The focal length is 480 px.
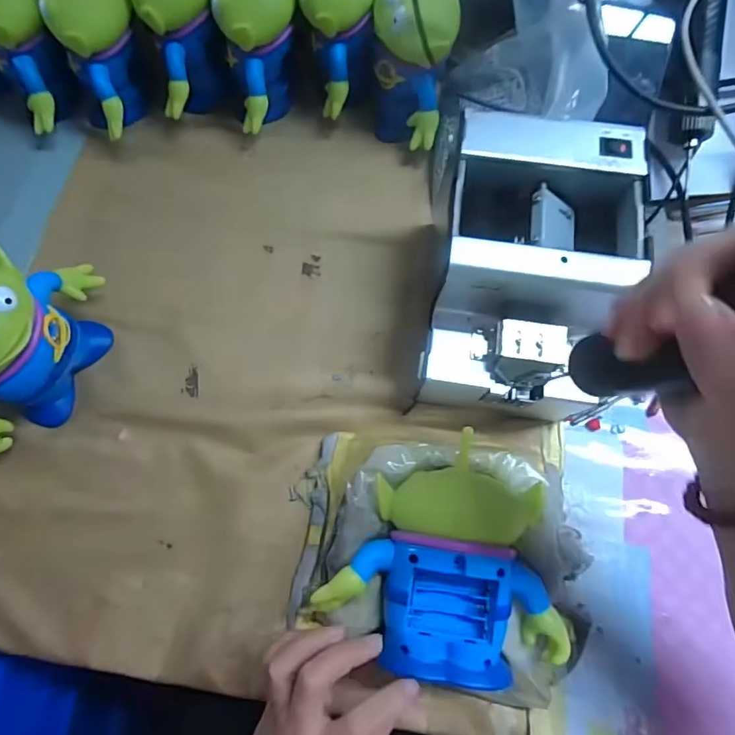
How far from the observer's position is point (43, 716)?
48.1 cm

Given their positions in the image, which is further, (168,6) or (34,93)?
(34,93)

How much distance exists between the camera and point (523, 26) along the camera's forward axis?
398mm

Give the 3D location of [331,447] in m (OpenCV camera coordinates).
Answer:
(-0.029, 0.063, 0.387)

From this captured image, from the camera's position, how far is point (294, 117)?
497mm

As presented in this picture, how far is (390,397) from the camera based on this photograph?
0.407 m

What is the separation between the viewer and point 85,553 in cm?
37.7

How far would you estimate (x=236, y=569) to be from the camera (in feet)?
1.218

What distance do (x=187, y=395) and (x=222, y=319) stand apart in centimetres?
7.4

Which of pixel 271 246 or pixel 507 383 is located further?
pixel 271 246

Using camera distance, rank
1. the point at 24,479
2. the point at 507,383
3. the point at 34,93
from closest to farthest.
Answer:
the point at 507,383 → the point at 24,479 → the point at 34,93

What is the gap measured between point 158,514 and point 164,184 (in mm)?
315

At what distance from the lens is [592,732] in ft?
1.155

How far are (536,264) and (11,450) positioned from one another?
42.9 centimetres

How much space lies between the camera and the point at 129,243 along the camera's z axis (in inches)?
17.20

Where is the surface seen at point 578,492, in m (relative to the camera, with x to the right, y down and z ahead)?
(0.171, 0.100, 0.393)

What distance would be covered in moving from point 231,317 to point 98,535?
20.5cm

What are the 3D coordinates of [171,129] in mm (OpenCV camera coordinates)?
(-206, -252, 492)

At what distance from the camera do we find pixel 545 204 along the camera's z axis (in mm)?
315

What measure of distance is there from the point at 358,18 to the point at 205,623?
519 millimetres

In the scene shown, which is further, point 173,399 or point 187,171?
point 187,171

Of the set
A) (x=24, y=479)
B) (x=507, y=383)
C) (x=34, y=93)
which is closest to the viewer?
(x=507, y=383)

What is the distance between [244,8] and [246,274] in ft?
0.732
